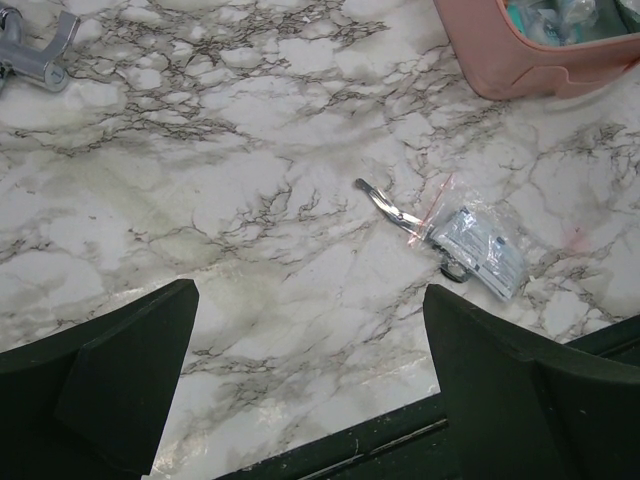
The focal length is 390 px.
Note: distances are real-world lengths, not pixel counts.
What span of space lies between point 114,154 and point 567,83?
442mm

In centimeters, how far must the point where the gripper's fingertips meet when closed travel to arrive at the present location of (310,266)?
21.6

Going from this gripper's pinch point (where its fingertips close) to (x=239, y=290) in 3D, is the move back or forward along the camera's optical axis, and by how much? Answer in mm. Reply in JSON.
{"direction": "forward", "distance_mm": 200}

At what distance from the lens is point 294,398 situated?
34.3cm

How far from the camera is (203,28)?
1.265 feet

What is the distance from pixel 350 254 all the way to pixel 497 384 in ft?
0.948

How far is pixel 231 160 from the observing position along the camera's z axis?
0.368 metres

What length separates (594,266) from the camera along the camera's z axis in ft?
1.389

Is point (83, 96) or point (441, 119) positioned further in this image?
point (441, 119)

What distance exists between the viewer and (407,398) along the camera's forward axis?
0.361m

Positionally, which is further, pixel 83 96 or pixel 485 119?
pixel 485 119

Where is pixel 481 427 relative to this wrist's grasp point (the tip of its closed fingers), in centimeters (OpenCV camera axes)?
(4.5, 2.6, -5.4)

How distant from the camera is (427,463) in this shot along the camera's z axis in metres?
0.354

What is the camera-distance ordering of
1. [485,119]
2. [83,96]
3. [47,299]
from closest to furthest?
[47,299]
[83,96]
[485,119]

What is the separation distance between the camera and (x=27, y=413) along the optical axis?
6.5 cm

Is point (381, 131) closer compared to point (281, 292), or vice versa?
point (281, 292)

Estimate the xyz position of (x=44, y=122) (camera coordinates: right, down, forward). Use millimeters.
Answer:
(-246, -108, 343)

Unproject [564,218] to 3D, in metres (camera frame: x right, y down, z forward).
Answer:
(0.265, -0.029, 0.426)

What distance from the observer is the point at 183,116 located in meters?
0.367

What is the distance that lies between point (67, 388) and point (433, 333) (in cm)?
10.6

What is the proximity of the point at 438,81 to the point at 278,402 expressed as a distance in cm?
36.7

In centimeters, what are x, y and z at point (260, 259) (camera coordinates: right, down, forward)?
(-5.7, 1.3, 35.8)

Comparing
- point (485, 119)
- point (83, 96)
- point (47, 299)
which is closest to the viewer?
point (47, 299)

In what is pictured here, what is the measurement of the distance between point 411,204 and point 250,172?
162mm

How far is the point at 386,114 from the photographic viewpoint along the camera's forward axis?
0.407 m

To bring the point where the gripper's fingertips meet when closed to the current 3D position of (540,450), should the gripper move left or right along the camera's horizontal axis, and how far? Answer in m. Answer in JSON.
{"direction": "right", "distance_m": 0.046}

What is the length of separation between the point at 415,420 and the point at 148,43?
0.437 meters
